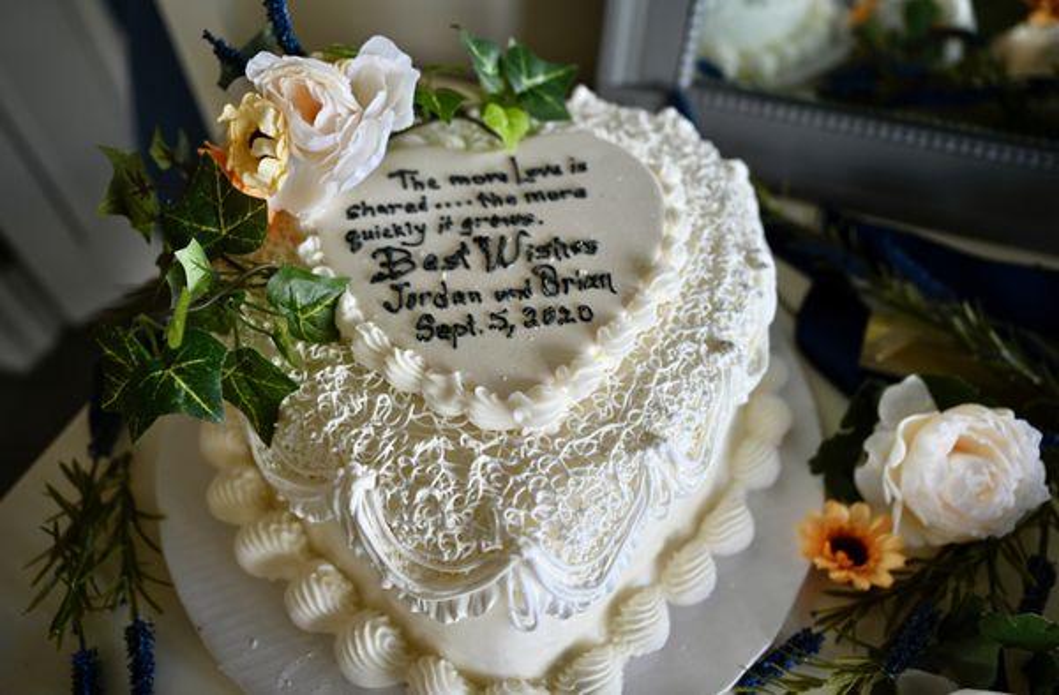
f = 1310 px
Estimate the distance from the camera to the blue flower sprig @ (99,568). Report lengths in m.
0.559
Estimate the distance from the camera to the heart-shaped cake @ (518,417). Report lengths in m.
0.469
Width of the heart-shaped cake @ (518,417) please. Report lengths in m.
0.249
Is the blue flower sprig @ (99,568) small enough across to fit a 0.082 metres opening?
Yes
Now find how far the blue flower sprig @ (99,568) is from the heart-shaped cake @ (518,417). Report lengths in m.
0.213
